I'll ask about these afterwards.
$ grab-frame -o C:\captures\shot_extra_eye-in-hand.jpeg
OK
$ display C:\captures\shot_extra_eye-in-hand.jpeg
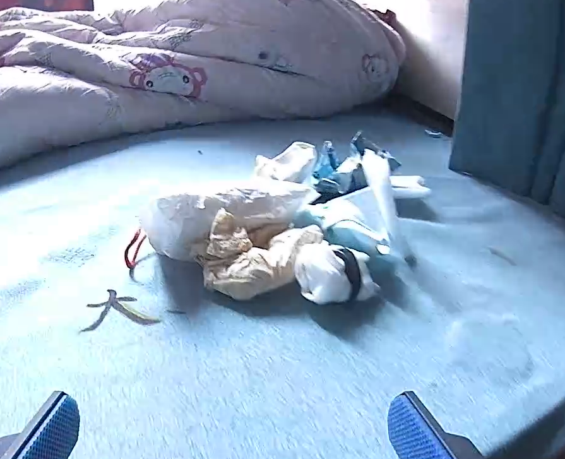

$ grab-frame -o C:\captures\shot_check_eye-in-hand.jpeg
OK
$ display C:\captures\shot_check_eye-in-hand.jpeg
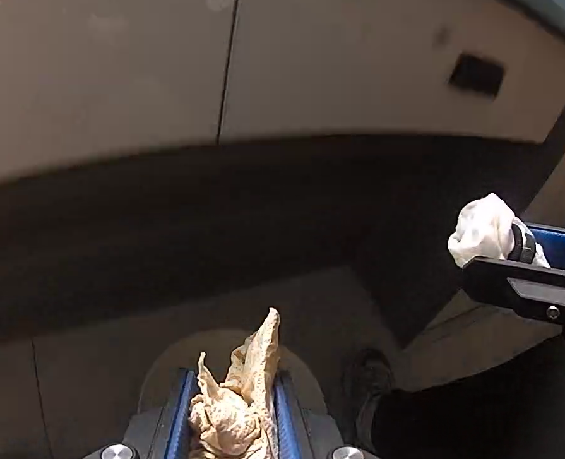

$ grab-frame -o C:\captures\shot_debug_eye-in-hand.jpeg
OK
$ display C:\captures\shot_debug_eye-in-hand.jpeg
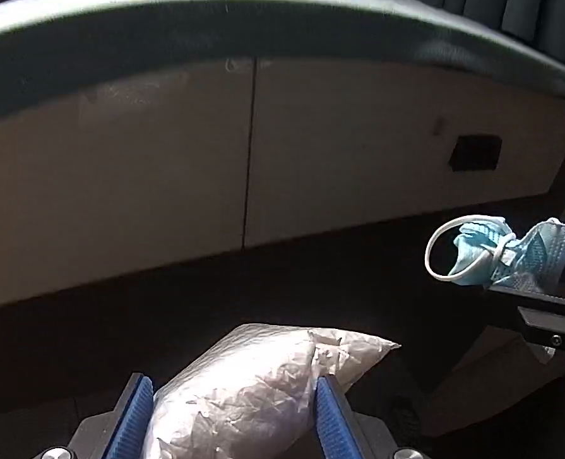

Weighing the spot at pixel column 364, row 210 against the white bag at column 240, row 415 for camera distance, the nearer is the white bag at column 240, row 415.
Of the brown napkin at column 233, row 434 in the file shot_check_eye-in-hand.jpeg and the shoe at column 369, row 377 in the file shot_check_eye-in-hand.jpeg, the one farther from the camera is the shoe.
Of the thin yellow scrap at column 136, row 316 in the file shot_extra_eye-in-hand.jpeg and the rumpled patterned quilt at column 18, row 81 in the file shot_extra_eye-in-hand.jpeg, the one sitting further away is the rumpled patterned quilt.
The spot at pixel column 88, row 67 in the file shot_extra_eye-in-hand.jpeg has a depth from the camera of 45.7 cm.
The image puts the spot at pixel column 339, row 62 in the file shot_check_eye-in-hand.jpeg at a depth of 24.5 cm.
